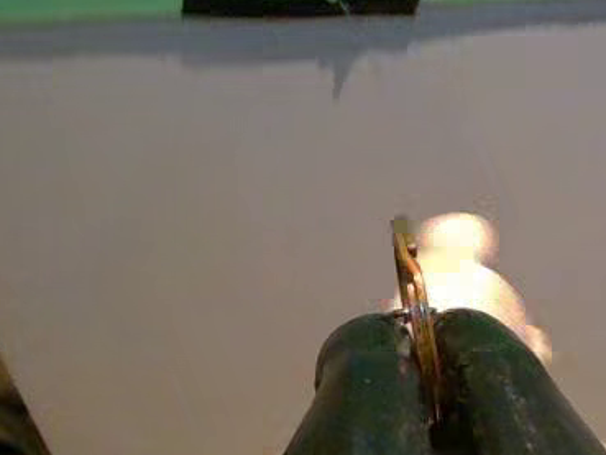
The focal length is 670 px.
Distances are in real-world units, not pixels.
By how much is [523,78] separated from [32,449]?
0.761 m

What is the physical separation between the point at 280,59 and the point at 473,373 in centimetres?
44.9

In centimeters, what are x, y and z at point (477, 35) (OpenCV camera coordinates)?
(12.6, -13.8, 47.6)

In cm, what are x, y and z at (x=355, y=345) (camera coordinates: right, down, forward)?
(0.6, 1.4, 7.8)

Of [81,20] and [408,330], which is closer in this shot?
[408,330]

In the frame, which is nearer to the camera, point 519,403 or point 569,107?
point 519,403

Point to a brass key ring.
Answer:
(409, 275)

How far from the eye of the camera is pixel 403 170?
541 millimetres

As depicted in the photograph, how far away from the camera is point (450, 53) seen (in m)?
0.485

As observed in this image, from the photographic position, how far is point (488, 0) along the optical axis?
0.459 m

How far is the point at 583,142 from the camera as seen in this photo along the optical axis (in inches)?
20.45

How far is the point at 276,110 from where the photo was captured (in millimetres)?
521

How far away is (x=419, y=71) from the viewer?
49.5 centimetres

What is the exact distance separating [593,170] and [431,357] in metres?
0.511

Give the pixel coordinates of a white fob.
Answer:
[478, 261]

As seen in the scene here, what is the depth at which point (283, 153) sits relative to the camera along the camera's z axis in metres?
0.542

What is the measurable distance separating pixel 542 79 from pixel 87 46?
33.5cm

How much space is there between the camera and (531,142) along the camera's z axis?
1.710ft
